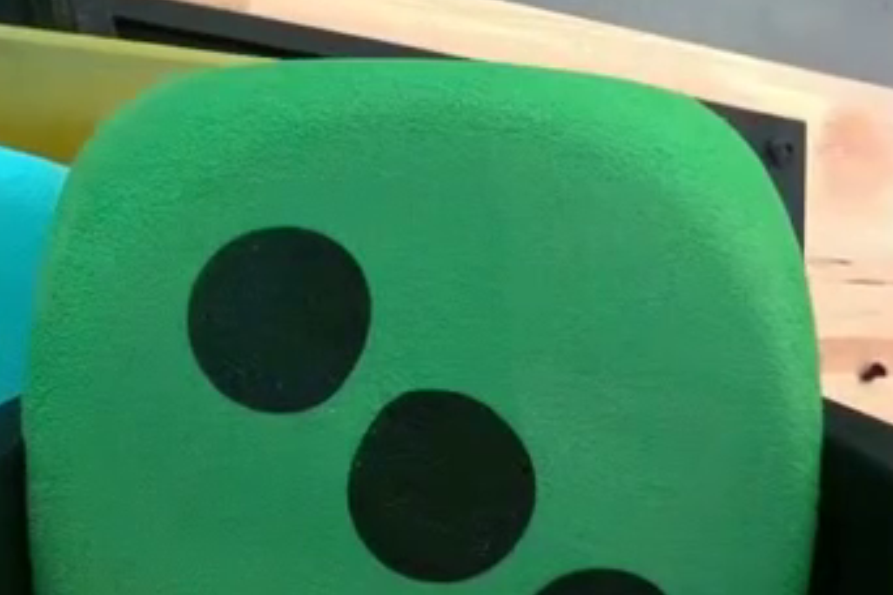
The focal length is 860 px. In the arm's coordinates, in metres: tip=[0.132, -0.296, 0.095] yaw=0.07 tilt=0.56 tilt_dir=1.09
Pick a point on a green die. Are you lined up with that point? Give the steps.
Green die: pixel (421, 395)
Going straight down, the gripper lands at: (423, 419)
Error right in the image: about -0.013 m
Error up in the image: about 0.005 m
Image right, in the arm's axes = (cos(yaw), sin(yaw)) = (cos(0.07), sin(0.07)) = (0.998, 0.070)
Image up, in the arm's axes = (-sin(yaw), cos(yaw)) = (-0.070, 0.998)
Move = error right * image right + error up * image up = -0.013 * (0.998, 0.070) + 0.005 * (-0.070, 0.998) = (-0.013, 0.004) m
Target = tip + move = (0.132, -0.296) + (-0.013, 0.004) = (0.119, -0.292) m
Distance to move = sqrt((-0.013)^2 + 0.004^2) = 0.014 m
Lined up (within 0.02 m)? 0.014 < 0.02, so yes
